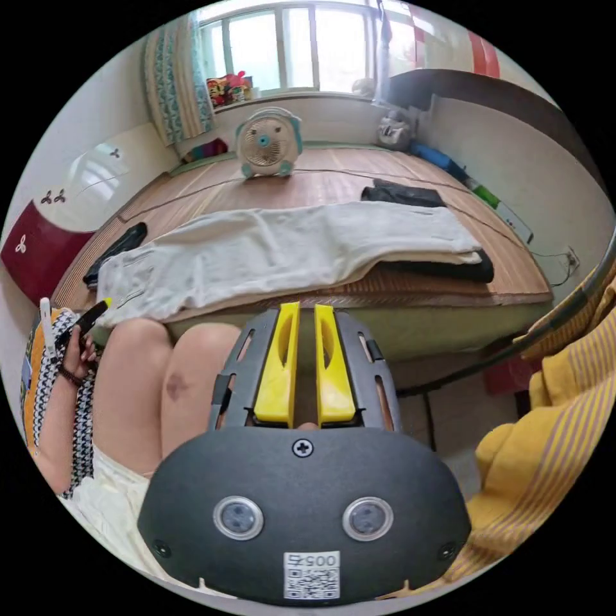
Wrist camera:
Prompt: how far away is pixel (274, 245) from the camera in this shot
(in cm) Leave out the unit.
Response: 42.6

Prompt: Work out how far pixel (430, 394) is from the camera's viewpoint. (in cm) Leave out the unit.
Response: 73.6

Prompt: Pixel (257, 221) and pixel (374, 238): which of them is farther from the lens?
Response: pixel (257, 221)

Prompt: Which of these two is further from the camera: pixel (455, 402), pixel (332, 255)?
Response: pixel (455, 402)

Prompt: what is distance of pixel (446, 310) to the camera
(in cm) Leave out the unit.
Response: 34.1

